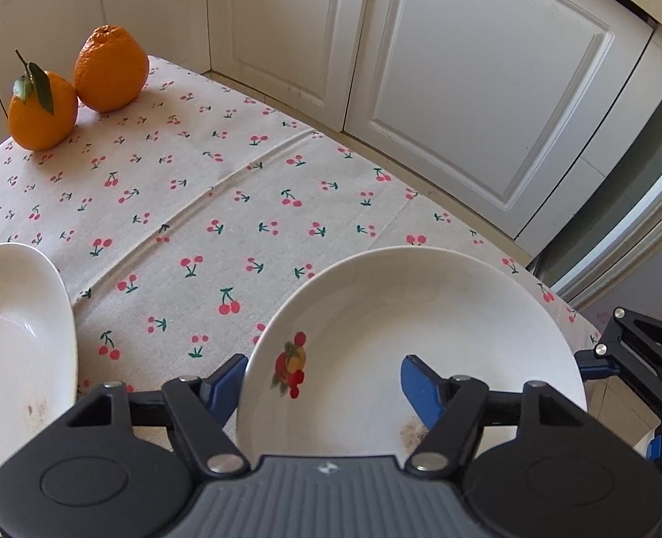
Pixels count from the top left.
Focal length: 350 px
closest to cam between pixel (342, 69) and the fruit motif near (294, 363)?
The fruit motif near (294, 363).
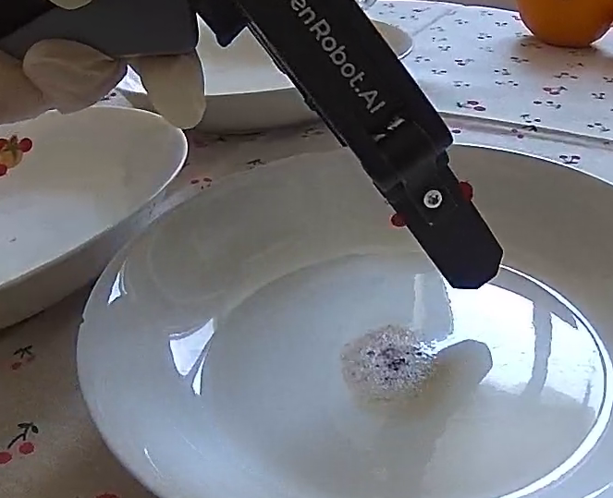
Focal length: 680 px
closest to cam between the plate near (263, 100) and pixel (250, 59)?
The plate near (263, 100).
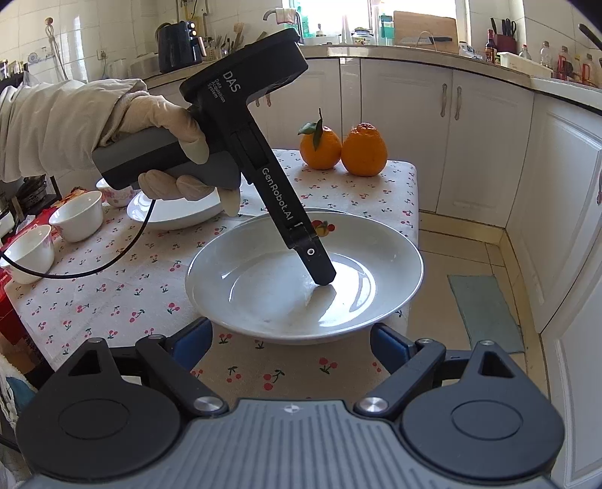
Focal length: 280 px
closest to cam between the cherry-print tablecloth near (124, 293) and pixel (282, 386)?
Pixel (282, 386).
